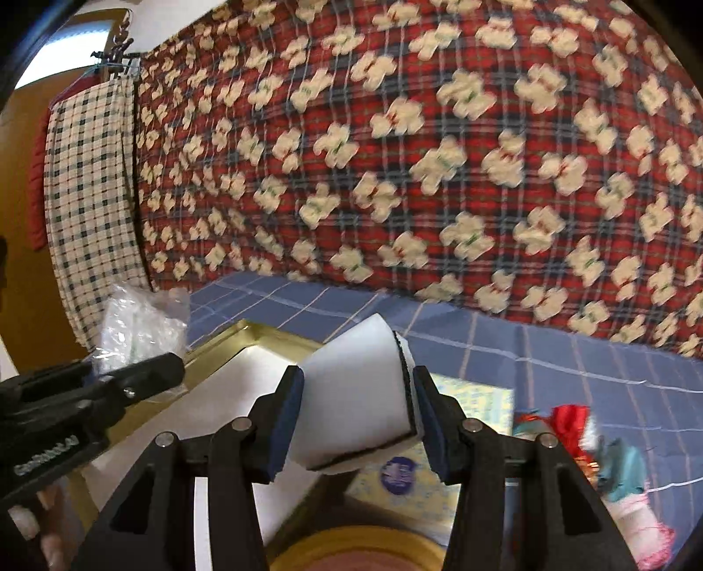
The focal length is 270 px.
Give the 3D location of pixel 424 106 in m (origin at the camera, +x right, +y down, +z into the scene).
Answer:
(0.092, -0.260, 0.281)

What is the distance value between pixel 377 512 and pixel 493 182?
37.3 centimetres

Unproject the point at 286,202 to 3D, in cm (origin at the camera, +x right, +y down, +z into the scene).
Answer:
(-12.0, -17.7, 44.4)

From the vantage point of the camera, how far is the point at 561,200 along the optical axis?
26.7 centimetres

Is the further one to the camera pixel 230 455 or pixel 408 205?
pixel 408 205

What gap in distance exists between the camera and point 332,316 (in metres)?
0.414

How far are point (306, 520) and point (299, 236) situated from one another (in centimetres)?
43.6

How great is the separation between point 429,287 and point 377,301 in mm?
88

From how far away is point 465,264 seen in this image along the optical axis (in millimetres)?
376

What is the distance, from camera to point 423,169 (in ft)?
1.074

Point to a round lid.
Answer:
(352, 551)

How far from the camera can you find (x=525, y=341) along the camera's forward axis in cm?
33.2

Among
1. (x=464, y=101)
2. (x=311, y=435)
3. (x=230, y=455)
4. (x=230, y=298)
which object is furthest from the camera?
(x=230, y=298)

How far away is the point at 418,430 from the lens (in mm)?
83

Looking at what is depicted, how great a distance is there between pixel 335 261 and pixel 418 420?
404 mm

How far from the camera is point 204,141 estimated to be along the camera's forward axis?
0.457 metres

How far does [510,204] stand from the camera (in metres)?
0.304

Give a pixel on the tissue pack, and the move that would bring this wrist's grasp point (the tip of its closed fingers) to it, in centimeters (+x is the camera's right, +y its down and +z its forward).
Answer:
(355, 399), offset (-0.1, 0.0, -3.3)

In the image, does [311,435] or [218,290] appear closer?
[311,435]
